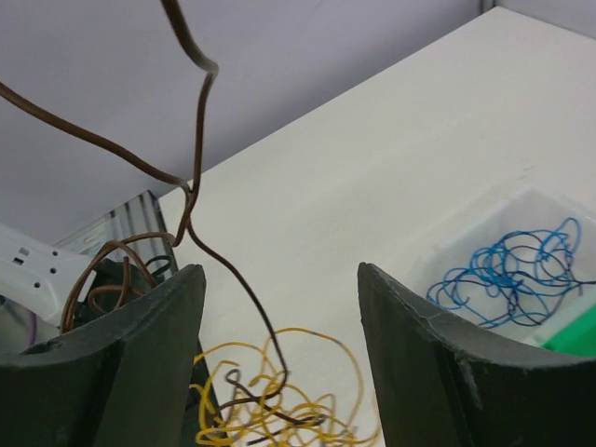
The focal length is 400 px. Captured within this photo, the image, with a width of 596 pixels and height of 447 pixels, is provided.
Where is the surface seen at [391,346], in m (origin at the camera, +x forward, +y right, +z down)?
(0.103, 0.024, 0.032)

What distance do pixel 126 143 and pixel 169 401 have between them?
633 millimetres

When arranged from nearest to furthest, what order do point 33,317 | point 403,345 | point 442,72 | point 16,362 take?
point 16,362 < point 403,345 < point 33,317 < point 442,72

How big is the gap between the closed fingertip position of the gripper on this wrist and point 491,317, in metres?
0.327

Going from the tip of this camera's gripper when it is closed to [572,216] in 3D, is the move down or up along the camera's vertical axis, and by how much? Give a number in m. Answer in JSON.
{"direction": "up", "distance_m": 0.024}

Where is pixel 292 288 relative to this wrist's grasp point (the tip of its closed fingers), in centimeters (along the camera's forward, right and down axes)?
(35.2, 0.1, 6.3)

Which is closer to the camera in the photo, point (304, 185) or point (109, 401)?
point (109, 401)

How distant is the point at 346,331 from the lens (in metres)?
0.446

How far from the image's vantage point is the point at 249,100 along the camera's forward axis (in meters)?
0.698

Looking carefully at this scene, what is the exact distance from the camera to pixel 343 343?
439 millimetres

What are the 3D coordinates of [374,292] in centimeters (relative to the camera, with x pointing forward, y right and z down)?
(12.2, 2.3, 2.1)

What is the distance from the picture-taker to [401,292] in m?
0.110

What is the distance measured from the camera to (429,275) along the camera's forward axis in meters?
0.399

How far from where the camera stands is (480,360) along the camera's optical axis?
62mm

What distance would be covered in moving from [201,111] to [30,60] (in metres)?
0.247

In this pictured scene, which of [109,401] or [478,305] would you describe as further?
[478,305]

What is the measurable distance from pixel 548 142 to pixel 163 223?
1.850 ft

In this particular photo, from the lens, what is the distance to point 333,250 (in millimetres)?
517

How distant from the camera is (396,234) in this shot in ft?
1.653

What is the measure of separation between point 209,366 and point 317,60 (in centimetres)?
52.8

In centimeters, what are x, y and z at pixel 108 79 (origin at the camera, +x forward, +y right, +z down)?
(58.2, -28.0, -21.3)

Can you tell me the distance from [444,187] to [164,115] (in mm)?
447

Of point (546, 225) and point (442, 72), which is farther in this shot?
point (442, 72)

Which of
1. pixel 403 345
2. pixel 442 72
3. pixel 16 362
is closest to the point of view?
pixel 16 362

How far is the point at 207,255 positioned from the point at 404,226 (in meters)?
0.278

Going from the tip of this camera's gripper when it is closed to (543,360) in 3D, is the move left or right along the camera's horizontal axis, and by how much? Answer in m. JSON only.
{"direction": "right", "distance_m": 0.043}

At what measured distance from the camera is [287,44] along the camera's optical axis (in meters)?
0.663
